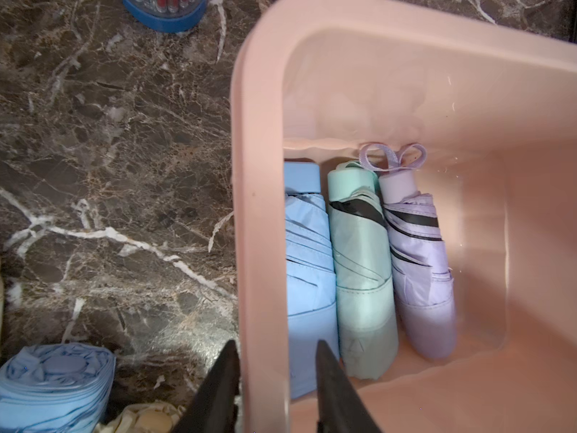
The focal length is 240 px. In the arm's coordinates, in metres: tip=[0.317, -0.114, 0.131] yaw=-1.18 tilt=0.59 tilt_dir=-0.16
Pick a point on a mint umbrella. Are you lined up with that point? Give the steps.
Mint umbrella: at (361, 269)
Spot straight below the gripper: (276, 352)
Gap right in the image ≈ 0.089 m
Gap up in the image ≈ 0.014 m
Image right, in the arm's axes = (cos(yaw), sin(yaw)) = (cos(-1.18), sin(-1.18)) = (0.381, -0.925)
Image up, in the arm's axes = (-sin(yaw), cos(yaw)) = (0.925, 0.381)
Move = gap right × image right + gap up × image up = 0.089 × (0.381, -0.925) + 0.014 × (0.925, 0.381) = (0.047, -0.077) m
Goal = tip + move = (0.317, -0.114) + (0.047, -0.077) = (0.364, -0.191) m
Length of the move = √(0.047² + (-0.077)²) = 0.090 m
Lined up (within 0.02 m)? 0.090 ≥ 0.02, so no
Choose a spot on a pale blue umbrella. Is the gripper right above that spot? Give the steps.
Pale blue umbrella: at (307, 262)
Spot straight below the gripper: (276, 352)
Gap right in the image ≈ 0.047 m
Gap up in the image ≈ 0.020 m
Image right, in the arm's axes = (cos(yaw), sin(yaw)) = (cos(-1.18), sin(-1.18)) = (0.381, -0.925)
Image up, in the arm's axes = (-sin(yaw), cos(yaw)) = (0.925, 0.381)
Move = gap right × image right + gap up × image up = 0.047 × (0.381, -0.925) + 0.020 × (0.925, 0.381) = (0.036, -0.036) m
Goal = tip + move = (0.317, -0.114) + (0.036, -0.036) = (0.353, -0.150) m
Length of the move = √(0.036² + (-0.036)²) = 0.051 m
Lined up (within 0.02 m)? 0.051 ≥ 0.02, so no
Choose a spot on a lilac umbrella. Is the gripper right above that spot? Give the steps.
Lilac umbrella: at (422, 262)
Spot straight below the gripper: (276, 352)
Gap right in the image ≈ 0.145 m
Gap up in the image ≈ 0.017 m
Image right, in the arm's axes = (cos(yaw), sin(yaw)) = (cos(-1.18), sin(-1.18)) = (0.381, -0.925)
Image up, in the arm's axes = (-sin(yaw), cos(yaw)) = (0.925, 0.381)
Move = gap right × image right + gap up × image up = 0.145 × (0.381, -0.925) + 0.017 × (0.925, 0.381) = (0.071, -0.128) m
Goal = tip + move = (0.317, -0.114) + (0.071, -0.128) = (0.388, -0.242) m
Length of the move = √(0.071² + (-0.128)²) = 0.146 m
Lined up (within 0.02 m)? 0.146 ≥ 0.02, so no
